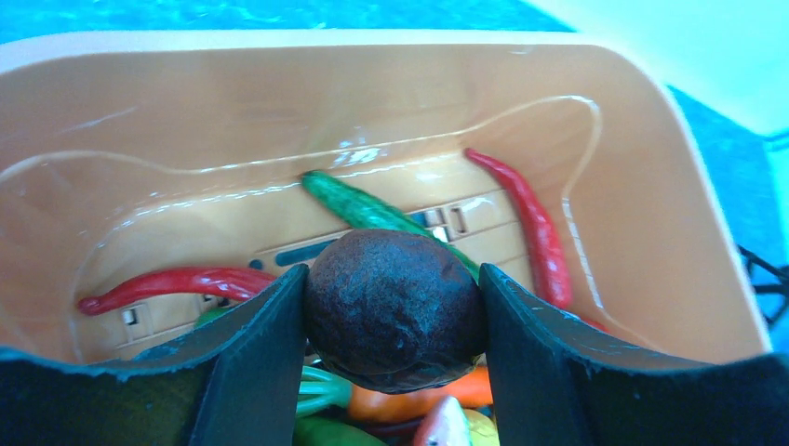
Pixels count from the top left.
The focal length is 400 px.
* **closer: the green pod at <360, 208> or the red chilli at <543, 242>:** The green pod
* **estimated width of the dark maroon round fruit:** 1.7 in
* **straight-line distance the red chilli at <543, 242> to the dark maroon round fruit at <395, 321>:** 10.5 in
